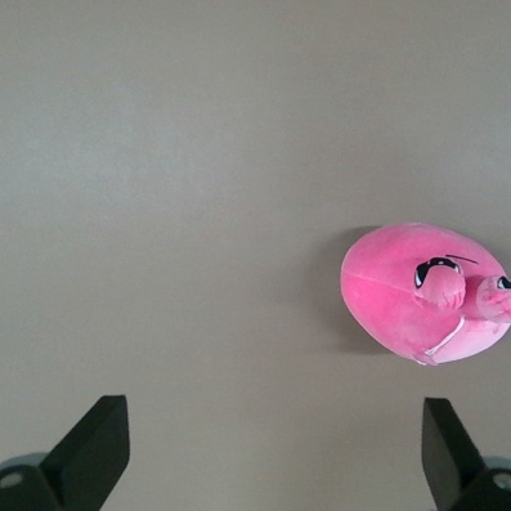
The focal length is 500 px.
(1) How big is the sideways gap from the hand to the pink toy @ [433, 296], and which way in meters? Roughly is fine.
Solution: Right: 0.12 m
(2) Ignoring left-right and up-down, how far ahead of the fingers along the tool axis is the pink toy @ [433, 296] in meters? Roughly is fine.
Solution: 0.28 m
